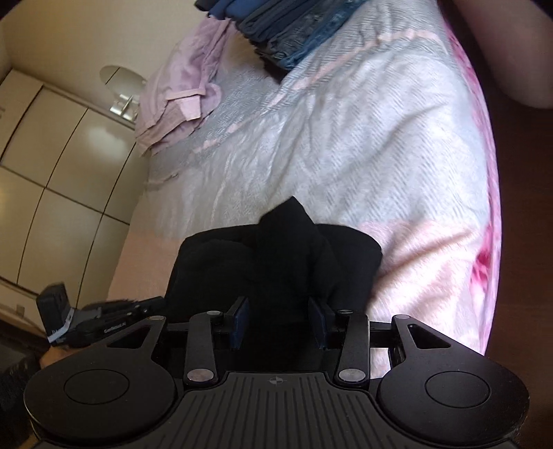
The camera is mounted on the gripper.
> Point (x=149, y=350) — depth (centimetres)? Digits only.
6.4
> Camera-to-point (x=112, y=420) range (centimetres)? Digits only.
3.6
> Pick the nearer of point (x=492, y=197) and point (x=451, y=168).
point (x=451, y=168)
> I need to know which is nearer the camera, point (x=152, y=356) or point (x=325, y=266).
point (x=152, y=356)
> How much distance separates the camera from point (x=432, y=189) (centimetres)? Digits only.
17.3
